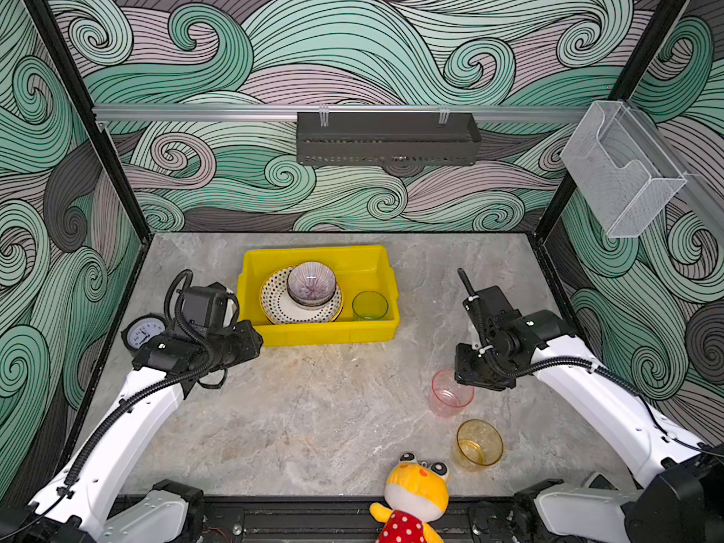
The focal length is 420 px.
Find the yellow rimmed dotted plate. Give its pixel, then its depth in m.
(277, 305), 1.027 m
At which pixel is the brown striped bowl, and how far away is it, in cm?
(309, 283), 102.5 cm
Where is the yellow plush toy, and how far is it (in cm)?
(417, 495), 72.1 cm
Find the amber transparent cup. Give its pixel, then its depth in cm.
(479, 447), 83.5 cm
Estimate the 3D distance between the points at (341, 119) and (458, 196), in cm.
42.7
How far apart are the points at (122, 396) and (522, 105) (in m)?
1.001
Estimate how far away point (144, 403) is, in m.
0.488
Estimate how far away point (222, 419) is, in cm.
88.7
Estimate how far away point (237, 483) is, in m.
0.805
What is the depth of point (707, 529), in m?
0.401
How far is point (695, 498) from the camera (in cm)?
38.7
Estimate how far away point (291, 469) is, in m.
0.822
